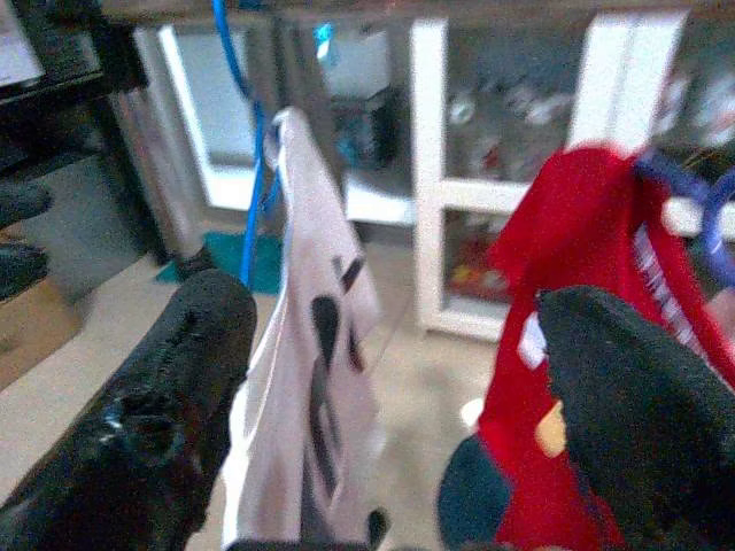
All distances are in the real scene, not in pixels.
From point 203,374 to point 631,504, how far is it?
0.071 metres

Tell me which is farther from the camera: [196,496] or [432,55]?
[432,55]

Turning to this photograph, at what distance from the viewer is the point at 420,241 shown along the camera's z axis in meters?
0.995

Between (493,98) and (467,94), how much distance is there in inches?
1.87

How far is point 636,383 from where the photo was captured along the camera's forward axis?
7.1cm

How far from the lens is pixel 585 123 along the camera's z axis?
0.787m

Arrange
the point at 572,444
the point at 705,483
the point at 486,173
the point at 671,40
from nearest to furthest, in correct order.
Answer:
the point at 705,483 → the point at 572,444 → the point at 671,40 → the point at 486,173

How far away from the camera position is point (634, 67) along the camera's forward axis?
0.711m

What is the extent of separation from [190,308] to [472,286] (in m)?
1.009

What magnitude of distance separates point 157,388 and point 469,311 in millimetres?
1046

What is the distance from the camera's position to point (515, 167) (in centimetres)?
91.4

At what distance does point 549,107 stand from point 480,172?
0.581ft

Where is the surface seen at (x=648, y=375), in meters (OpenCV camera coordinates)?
(0.042, 0.016, 0.069)

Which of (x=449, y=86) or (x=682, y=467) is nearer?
(x=682, y=467)

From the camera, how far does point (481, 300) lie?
1068mm

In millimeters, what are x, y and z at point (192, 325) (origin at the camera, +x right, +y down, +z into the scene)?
(-29, 9, 77)

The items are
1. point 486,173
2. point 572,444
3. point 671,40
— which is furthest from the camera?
point 486,173

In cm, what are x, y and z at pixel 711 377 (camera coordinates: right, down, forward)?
(4.8, 1.5, 6.4)

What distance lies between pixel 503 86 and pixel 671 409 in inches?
34.96

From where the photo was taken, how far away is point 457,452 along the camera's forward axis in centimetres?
87.5

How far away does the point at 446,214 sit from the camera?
38.12 inches

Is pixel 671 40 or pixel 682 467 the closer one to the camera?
pixel 682 467

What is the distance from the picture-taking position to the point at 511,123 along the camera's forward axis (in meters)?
0.879
